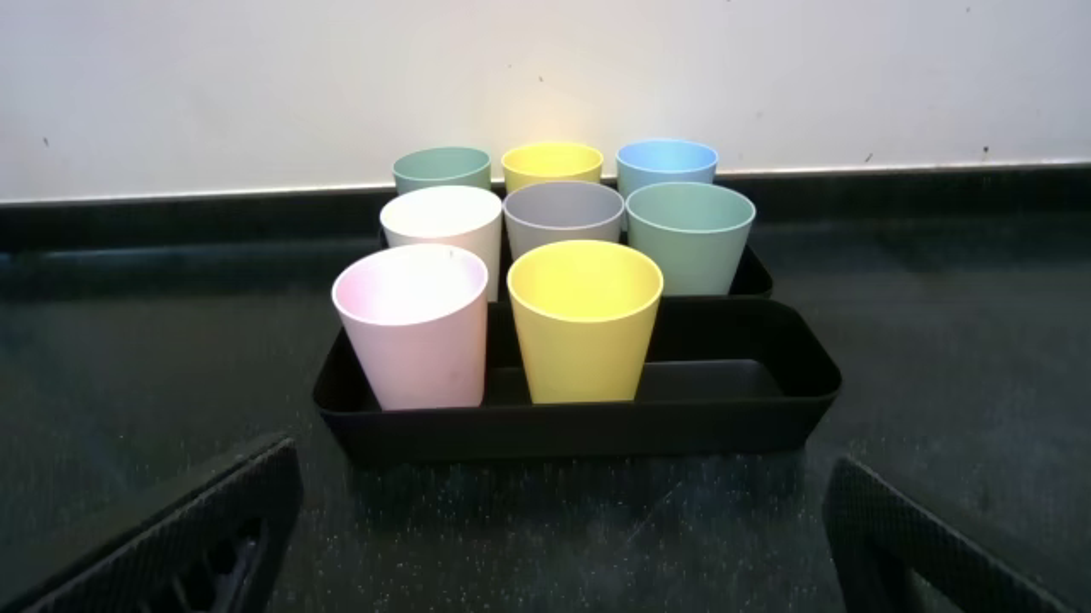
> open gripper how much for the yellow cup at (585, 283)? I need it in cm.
6.4 cm
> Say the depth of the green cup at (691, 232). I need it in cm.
33.8 cm
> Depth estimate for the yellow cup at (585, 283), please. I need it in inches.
12.1 in
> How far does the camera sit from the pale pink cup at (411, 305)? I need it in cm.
30.8 cm
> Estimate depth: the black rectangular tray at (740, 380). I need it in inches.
13.0 in
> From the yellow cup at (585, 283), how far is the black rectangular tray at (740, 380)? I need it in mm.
113 mm
